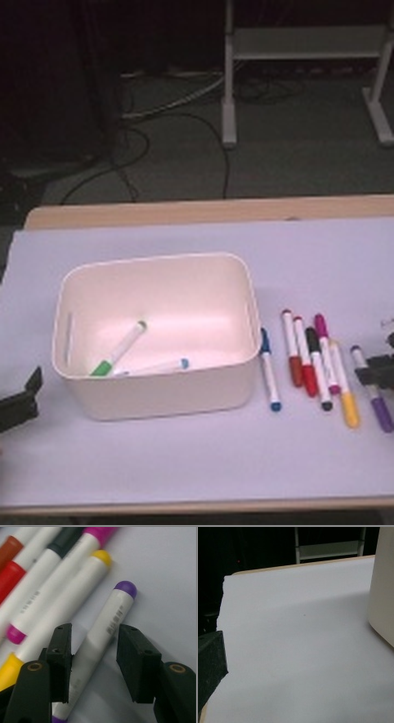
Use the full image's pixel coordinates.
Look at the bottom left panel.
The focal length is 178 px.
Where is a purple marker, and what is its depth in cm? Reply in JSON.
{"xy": [104, 628], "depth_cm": 10.7}
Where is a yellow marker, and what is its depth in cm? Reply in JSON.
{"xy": [60, 619], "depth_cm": 11.4}
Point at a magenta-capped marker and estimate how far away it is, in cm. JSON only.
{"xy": [65, 572], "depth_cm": 12.0}
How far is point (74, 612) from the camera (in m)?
0.12
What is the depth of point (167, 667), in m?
0.07
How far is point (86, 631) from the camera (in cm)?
11.9
